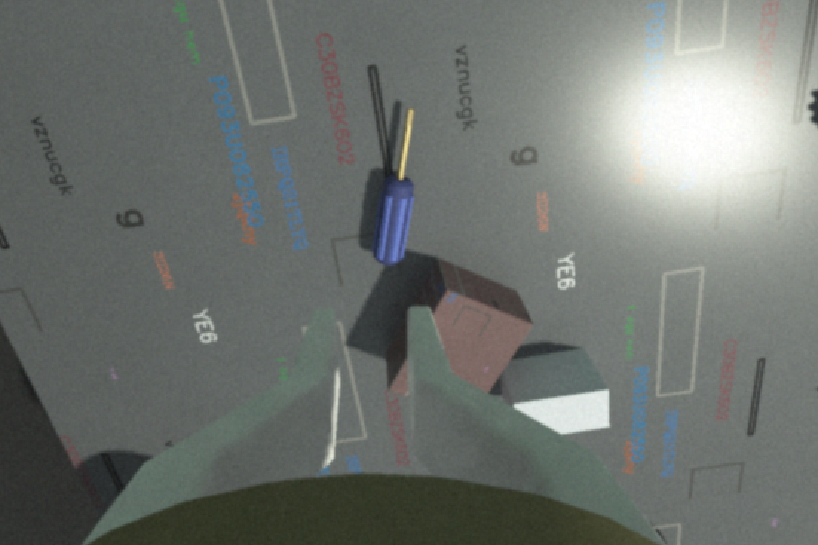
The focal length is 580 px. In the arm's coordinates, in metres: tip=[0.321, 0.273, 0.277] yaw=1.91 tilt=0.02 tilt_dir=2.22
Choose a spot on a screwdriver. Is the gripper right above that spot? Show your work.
Screwdriver: at (395, 208)
Going straight down, the gripper lands at: (366, 100)
Offset right in the picture ≈ 0.017 m
Offset up in the picture ≈ -0.065 m
Picture right, in the arm's axes = (cos(yaw), sin(yaw)) = (cos(1.91), sin(1.91)) = (-0.333, 0.943)
Picture up, in the arm's axes = (-sin(yaw), cos(yaw)) = (-0.943, -0.333)
Move = offset right × picture right + offset up × picture up = 0.017 × (-0.333, 0.943) + (-0.065) × (-0.943, -0.333) = (0.056, 0.038) m
New position = tip + move = (0.321, 0.273) + (0.056, 0.038) = (0.377, 0.311) m
Length of the move = √(0.056² + 0.038²) = 0.068 m
Lined up (within 0.02 m)? 0.068 ≥ 0.02, so no
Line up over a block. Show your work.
Block: at (557, 391)
Going straight down, the gripper lands at: (366, 100)
Offset right in the picture ≈ 0.130 m
Offset up in the picture ≈ -0.197 m
Picture right, in the arm's axes = (cos(yaw), sin(yaw)) = (cos(1.91), sin(1.91)) = (-0.333, 0.943)
Picture up, in the arm's axes = (-sin(yaw), cos(yaw)) = (-0.943, -0.333)
Move = offset right × picture right + offset up × picture up = 0.130 × (-0.333, 0.943) + (-0.197) × (-0.943, -0.333) = (0.142, 0.188) m
New position = tip + move = (0.321, 0.273) + (0.142, 0.188) = (0.463, 0.461) m
Length of the move = √(0.142² + 0.188²) = 0.236 m
Lined up already (within 0.02 m)? 0.236 ≥ 0.02, so no
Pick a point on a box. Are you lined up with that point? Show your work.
Box: at (465, 325)
Going straight down, the gripper lands at: (366, 100)
Offset right in the picture ≈ 0.061 m
Offset up in the picture ≈ -0.139 m
Picture right, in the arm's axes = (cos(yaw), sin(yaw)) = (cos(1.91), sin(1.91)) = (-0.333, 0.943)
Picture up, in the arm's axes = (-sin(yaw), cos(yaw)) = (-0.943, -0.333)
Move = offset right × picture right + offset up × picture up = 0.061 × (-0.333, 0.943) + (-0.139) × (-0.943, -0.333) = (0.111, 0.104) m
New position = tip + move = (0.321, 0.273) + (0.111, 0.104) = (0.432, 0.377) m
Length of the move = √(0.111² + 0.104²) = 0.152 m
Lined up (within 0.02 m)? 0.152 ≥ 0.02, so no
